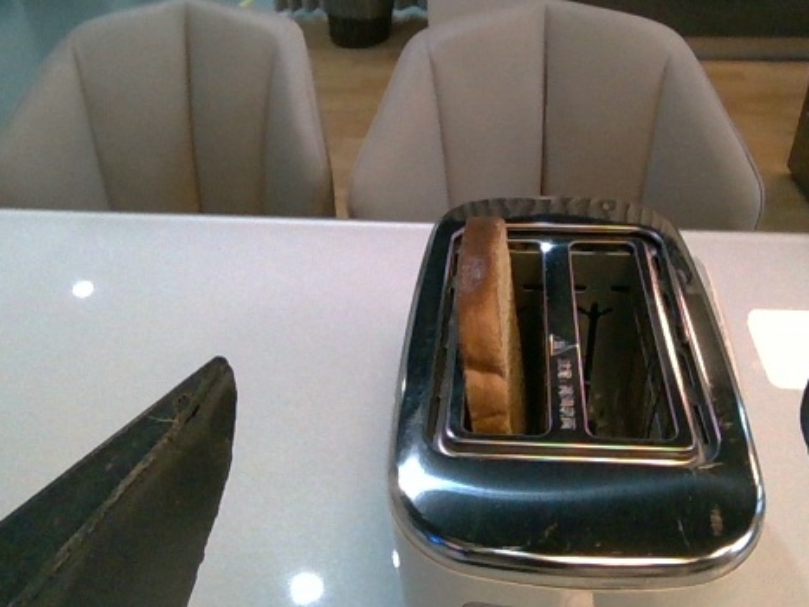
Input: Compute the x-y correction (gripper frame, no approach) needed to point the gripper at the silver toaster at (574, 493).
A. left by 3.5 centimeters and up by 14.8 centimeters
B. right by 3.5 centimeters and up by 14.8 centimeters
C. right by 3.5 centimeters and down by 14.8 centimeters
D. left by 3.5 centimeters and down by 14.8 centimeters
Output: C. right by 3.5 centimeters and down by 14.8 centimeters
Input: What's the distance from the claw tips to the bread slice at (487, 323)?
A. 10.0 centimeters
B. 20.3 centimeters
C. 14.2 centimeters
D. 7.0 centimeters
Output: B. 20.3 centimeters
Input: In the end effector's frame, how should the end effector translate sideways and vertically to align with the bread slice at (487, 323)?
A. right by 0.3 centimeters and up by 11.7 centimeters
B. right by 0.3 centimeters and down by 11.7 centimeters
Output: B. right by 0.3 centimeters and down by 11.7 centimeters
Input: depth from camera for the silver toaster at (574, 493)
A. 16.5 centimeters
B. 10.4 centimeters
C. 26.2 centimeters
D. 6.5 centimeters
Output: C. 26.2 centimeters
